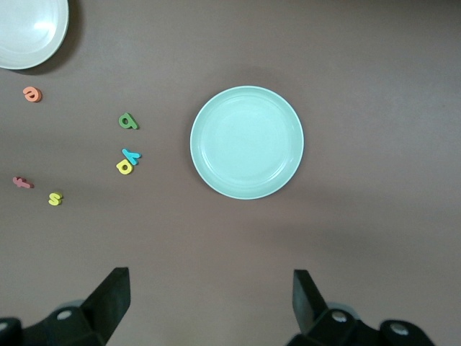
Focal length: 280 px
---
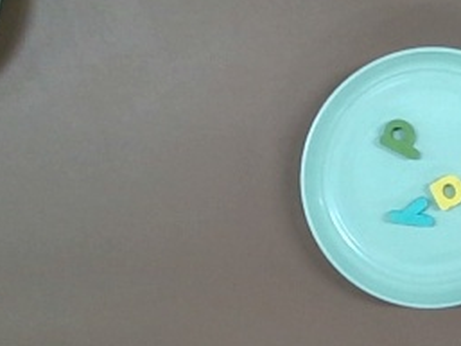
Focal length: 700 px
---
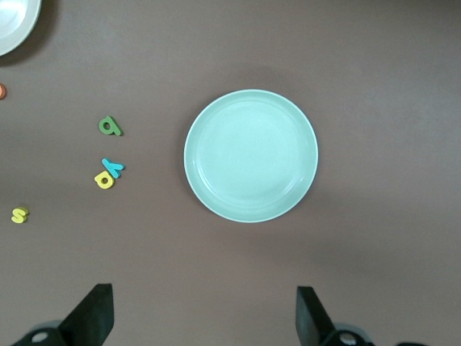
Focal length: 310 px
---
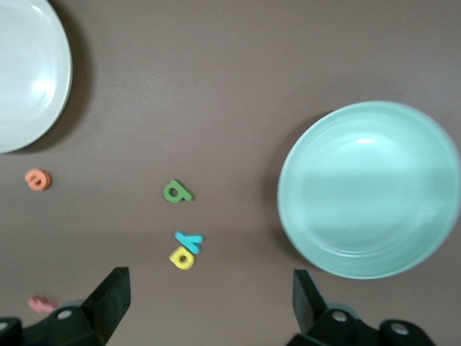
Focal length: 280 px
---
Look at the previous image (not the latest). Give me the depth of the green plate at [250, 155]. 482 mm
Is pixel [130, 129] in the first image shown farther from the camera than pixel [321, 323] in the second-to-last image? yes
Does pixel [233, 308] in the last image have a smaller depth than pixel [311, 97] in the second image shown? yes
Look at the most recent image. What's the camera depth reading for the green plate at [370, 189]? 324 mm
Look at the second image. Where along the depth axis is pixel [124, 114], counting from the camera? 578 mm
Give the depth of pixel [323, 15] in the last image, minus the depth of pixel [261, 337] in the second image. -262 mm
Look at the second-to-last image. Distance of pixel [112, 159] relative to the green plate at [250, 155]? 215 mm
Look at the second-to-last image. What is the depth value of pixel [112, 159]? 485 mm
